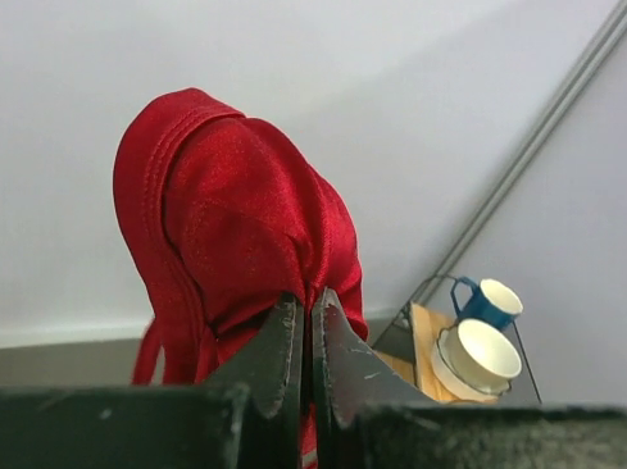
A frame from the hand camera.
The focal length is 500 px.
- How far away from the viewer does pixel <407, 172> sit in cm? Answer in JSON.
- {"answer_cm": 93.4}
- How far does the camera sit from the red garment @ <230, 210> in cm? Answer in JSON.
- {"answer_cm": 13.0}
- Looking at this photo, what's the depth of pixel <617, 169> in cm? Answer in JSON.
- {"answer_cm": 87.1}
